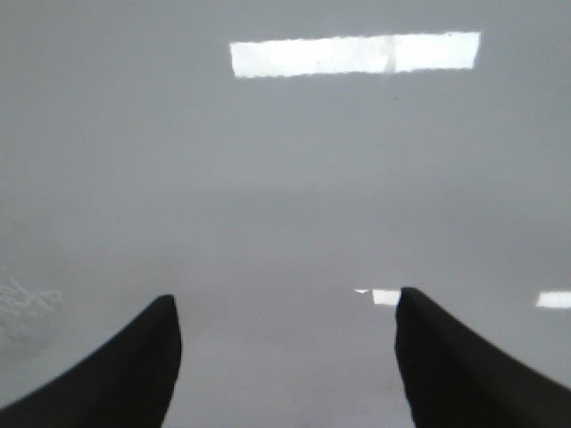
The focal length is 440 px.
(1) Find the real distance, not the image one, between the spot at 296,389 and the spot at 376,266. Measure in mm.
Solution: Close to 99 millimetres.
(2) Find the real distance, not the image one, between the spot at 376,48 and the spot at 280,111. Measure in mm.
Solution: Close to 81 millimetres.
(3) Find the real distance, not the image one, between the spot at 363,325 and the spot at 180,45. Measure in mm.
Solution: Close to 237 millimetres.
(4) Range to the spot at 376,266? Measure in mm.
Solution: Roughly 299 millimetres from the viewpoint.
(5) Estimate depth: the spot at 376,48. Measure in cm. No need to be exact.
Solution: Somewhere near 31 centimetres.
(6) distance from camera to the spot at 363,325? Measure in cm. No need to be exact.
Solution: About 30 centimetres.
